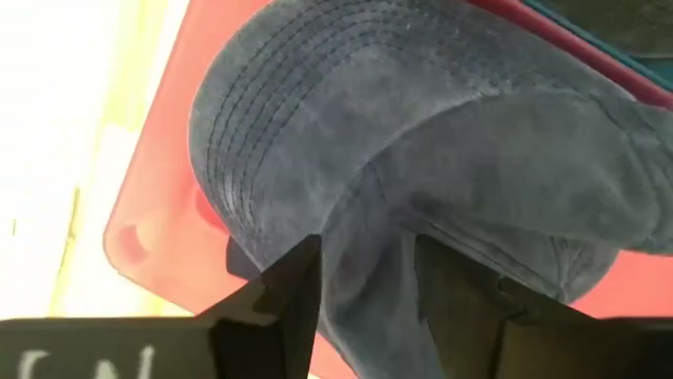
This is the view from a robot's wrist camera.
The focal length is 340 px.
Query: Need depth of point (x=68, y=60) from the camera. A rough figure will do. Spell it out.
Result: twenty-one centimetres
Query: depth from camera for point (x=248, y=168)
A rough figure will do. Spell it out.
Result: thirteen centimetres
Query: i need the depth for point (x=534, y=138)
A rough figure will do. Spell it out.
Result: eleven centimetres
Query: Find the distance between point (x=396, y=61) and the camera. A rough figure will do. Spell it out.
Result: eleven centimetres
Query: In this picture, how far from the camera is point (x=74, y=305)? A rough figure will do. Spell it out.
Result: twenty-six centimetres
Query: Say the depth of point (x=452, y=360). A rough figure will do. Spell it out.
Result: eight centimetres
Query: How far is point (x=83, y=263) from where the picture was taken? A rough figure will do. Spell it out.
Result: twenty-five centimetres
